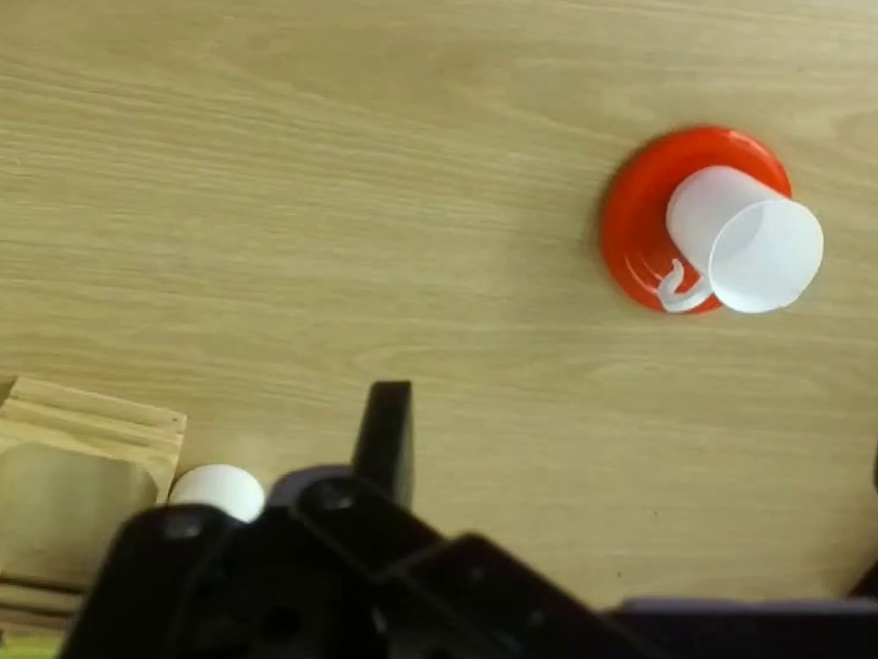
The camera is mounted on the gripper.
After a vertical flip of this frame, where would the cup appear: left or right? Right
Hit the cup from its left side, as seen in the image: would it move toward the picture's middle? No
